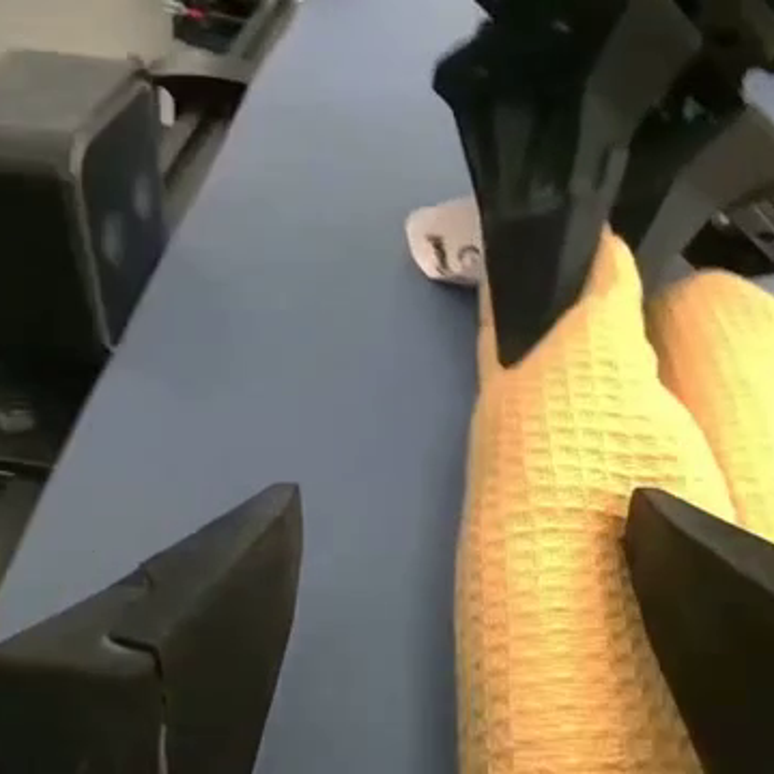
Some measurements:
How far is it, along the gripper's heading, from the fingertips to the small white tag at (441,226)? 0.106 m.
